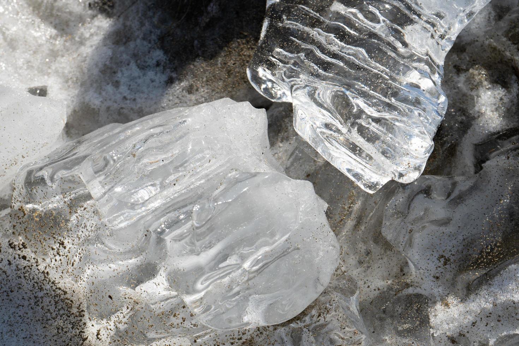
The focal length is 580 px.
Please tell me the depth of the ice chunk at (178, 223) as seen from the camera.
About 35.0 centimeters.
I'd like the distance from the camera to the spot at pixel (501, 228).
About 38.6 centimeters.
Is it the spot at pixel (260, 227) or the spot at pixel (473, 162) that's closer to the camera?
The spot at pixel (260, 227).
